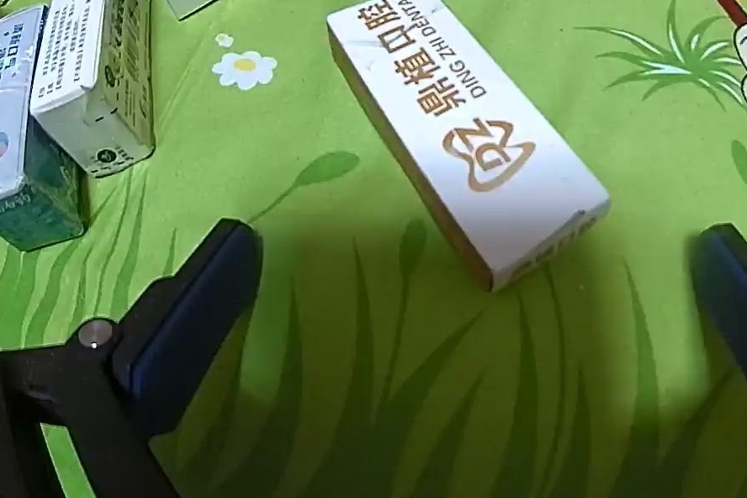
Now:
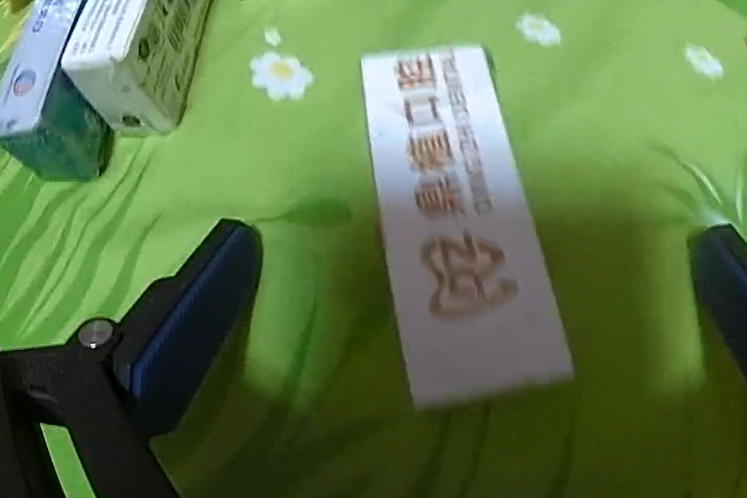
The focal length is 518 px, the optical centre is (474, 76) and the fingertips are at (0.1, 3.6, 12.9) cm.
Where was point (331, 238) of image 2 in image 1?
[344, 185]
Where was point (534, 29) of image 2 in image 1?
out of view
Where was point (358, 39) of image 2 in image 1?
[306, 17]
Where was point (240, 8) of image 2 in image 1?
[183, 29]
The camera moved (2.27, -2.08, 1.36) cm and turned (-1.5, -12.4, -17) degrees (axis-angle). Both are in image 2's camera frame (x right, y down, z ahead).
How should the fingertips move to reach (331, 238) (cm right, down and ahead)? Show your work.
Same point in image 1: (344, 185)
Lens distortion: small
Corrected for the turn = (344, 185) rotated by (1.5, 12.4, 17) degrees = (435, 143)
Shift in x = 435 − 331 = 104 px
Pixels from centre = 435 − 474 = -39 px
Depth = (focal length × move right − pixels from centre × move ahead) ÷ shift = (518 × 2.27 − (-39) × 1.36) ÷ 104 = (1175.86 − (-53.04)) ÷ 104 = 1228.9 ÷ 104 = 11.8 cm
Right of the camera ≈ -3.5 cm
Down from the camera ≈ 3.9 cm
Offset = (right, down, depth) − fingertips = (-3.5, 3.9, 11.8) − (0.1, 3.6, 12.9) = (-3.6, 0.3, -1.1) cm
Is that point where the fingertips would close? maybe
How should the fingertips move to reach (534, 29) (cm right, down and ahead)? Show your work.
Same point in image 1: out of view, so can't triangulate
Depth by eye ≈ 14.9 cm
Right of the camera = (x − centre x) × depth ÷ focal length = (534 − 474) × 14.9 ÷ 518 = 1.7 cm
Down from the camera = (y − centre y) × depth ÷ focal length = (29 − 76) × 14.9 ÷ 518 = -1.4 cm
Offset = (right, down, depth) − fingertips = (1.7, -1.4, 14.9) − (0.1, 3.6, 12.9) = (1.6, -5.0, 2.0) cm
Is that point where the fingertips would close? no
